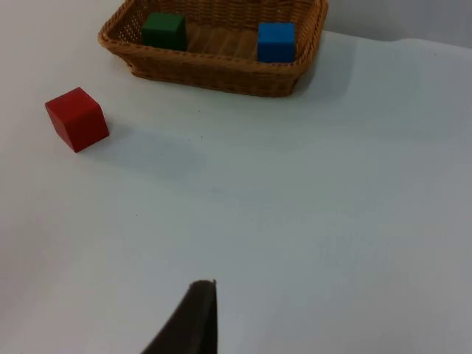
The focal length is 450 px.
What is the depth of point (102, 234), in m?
0.475
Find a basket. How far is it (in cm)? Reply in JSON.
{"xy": [214, 74], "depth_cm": 59.9}
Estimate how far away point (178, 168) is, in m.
0.534
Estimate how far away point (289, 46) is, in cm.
59.3
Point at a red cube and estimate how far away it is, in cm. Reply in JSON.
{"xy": [77, 119], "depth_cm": 52.8}
